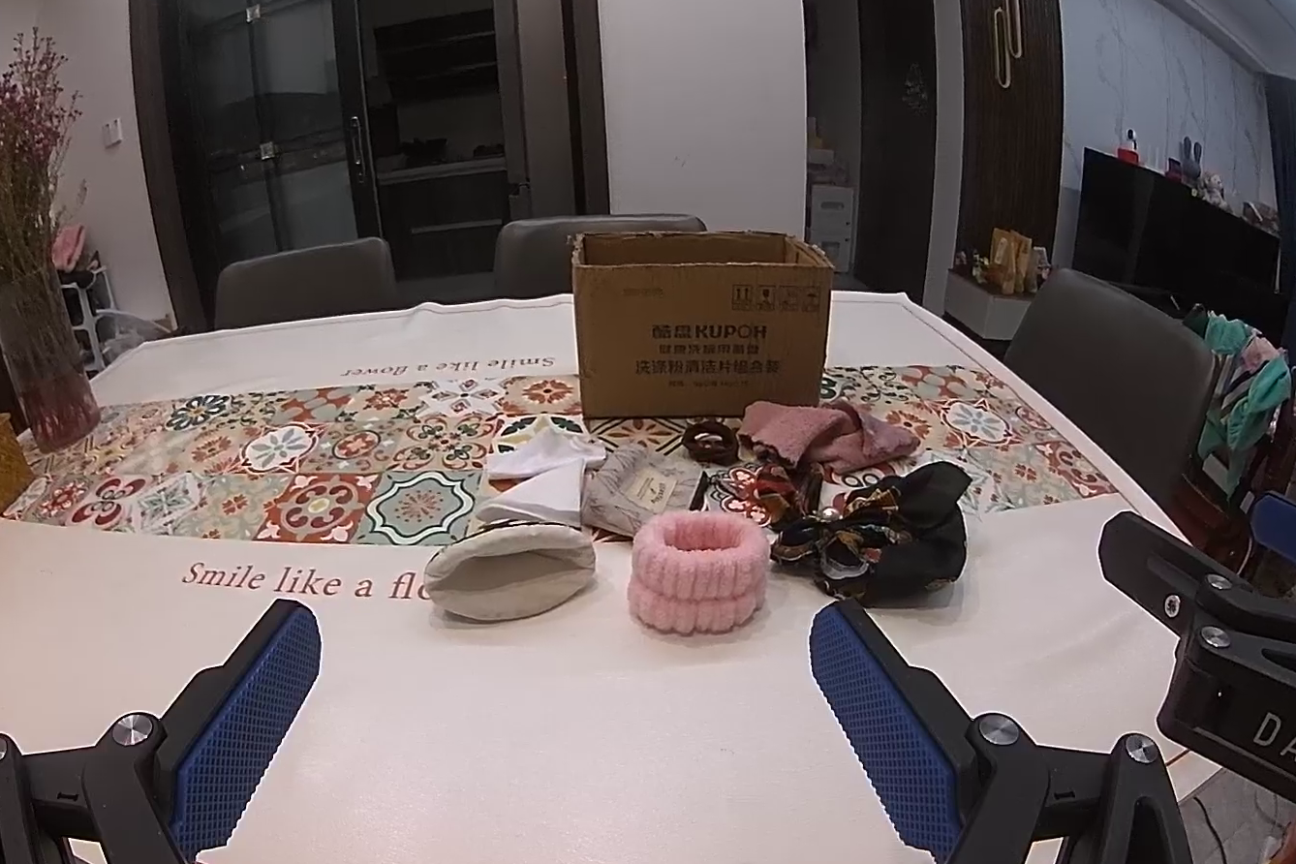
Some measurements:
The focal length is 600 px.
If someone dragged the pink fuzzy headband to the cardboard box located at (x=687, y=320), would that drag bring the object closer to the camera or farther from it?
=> farther
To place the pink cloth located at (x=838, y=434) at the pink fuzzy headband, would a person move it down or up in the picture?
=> down
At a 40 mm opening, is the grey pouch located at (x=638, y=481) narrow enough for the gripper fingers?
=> no
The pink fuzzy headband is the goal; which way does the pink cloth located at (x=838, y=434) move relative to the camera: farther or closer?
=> closer
